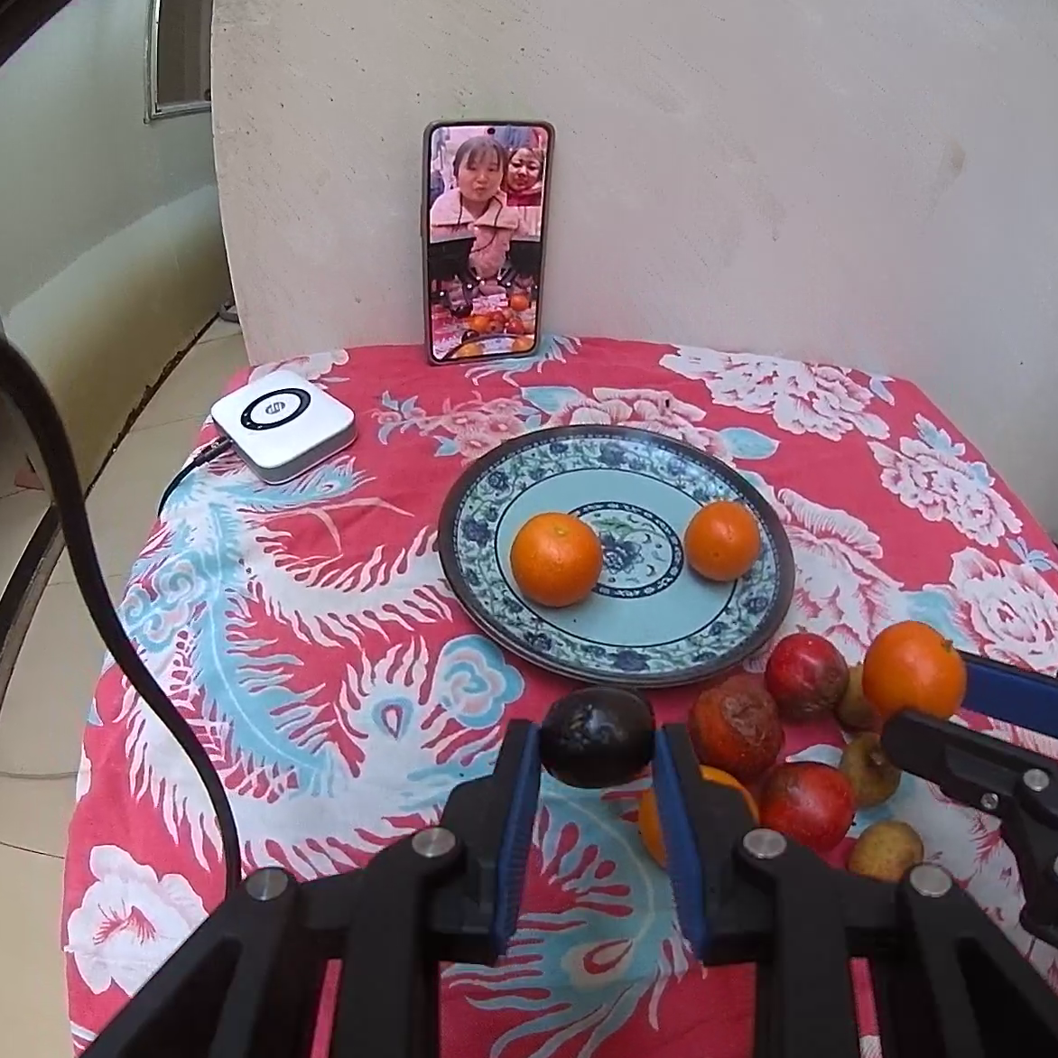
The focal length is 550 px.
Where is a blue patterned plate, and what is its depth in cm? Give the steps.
Location: (651, 624)
Opposite edges: (439, 542), (792, 569)
Size in pixels = sqrt((792 - 439)^2 + (569 - 542)^2) = 354 px
Physical size ≈ 14.7 cm
Distance from the camera = focal length * physical size / size in pixels = 550 * 14.7 / 354 = 22.8 cm
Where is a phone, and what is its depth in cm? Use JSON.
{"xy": [486, 171], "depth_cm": 24.6}
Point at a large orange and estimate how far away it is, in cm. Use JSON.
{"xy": [912, 664], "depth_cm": 13.4}
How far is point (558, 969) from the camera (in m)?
0.132
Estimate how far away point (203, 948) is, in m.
0.049
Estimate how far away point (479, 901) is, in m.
0.071
